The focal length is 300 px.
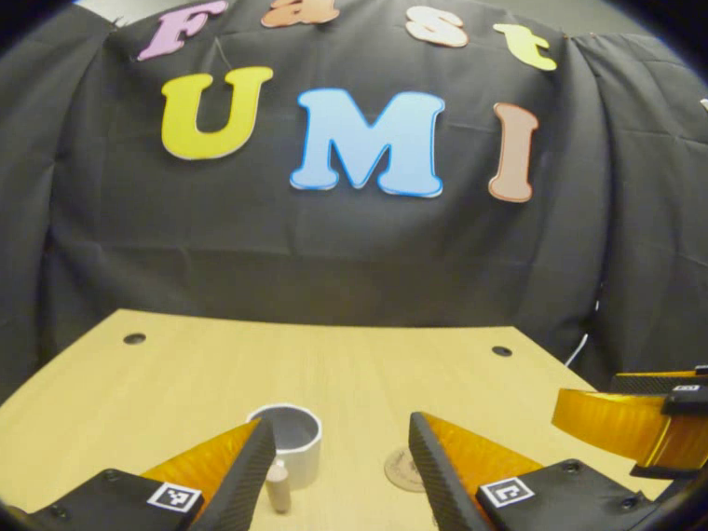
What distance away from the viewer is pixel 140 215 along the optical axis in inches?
25.27

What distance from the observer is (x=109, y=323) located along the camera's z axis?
0.59 meters

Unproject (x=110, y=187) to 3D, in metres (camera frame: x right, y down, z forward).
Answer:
(-0.678, -0.271, 0.606)

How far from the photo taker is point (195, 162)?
633 millimetres

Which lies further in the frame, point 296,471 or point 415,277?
point 415,277

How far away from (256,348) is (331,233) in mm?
353

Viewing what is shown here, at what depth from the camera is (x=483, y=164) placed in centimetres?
69.7

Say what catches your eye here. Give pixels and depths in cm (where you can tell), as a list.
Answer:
- wooden handle (279, 489)
- light wooden desk (163, 381): 41.8 cm
- white cup (293, 436)
- round brown coaster (401, 470): 30.6 cm

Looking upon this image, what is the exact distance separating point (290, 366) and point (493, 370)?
45.6 cm

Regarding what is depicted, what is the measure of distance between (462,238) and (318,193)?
1.288ft

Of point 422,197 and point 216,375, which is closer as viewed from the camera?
point 216,375

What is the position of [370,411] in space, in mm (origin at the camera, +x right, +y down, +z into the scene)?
(30, 272, 439)

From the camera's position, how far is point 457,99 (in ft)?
2.11

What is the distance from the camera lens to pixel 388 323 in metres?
0.79

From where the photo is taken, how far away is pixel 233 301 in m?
0.73

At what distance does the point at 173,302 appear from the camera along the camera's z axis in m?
0.71

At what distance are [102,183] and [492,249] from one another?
1132 mm

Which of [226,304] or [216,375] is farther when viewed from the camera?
[226,304]
